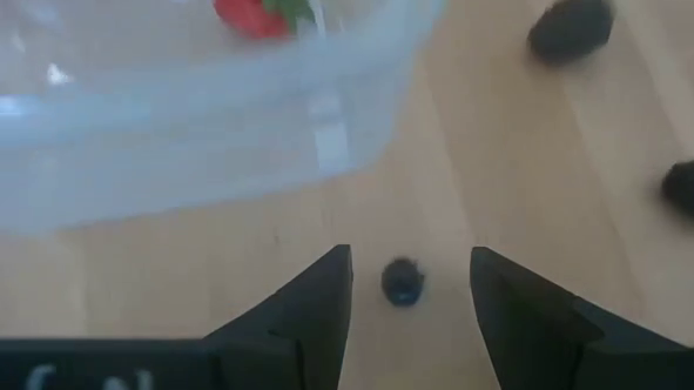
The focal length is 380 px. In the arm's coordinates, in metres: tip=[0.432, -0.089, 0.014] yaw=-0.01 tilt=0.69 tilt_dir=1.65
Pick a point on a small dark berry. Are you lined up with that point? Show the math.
Small dark berry: pixel (401, 282)
Spot straight below the gripper: (412, 283)
Error right in the image ≈ -0.004 m
Error up in the image ≈ 0.000 m
Image right, in the arm's axes = (cos(yaw), sin(yaw)) = (cos(-0.01), sin(-0.01)) = (1.000, -0.010)
Image up, in the arm's axes = (-sin(yaw), cos(yaw)) = (0.010, 1.000)
Move = error right * image right + error up * image up = -0.004 * (1.000, -0.010) + 0.000 * (0.010, 1.000) = (-0.004, 0.000) m
Target = tip + move = (0.432, -0.089) + (-0.004, 0.000) = (0.428, -0.089) m
Distance to move = sqrt((-0.004)^2 + 0.000^2) = 0.004 m
Lined up (within 0.02 m)? 0.004 < 0.02, so yes
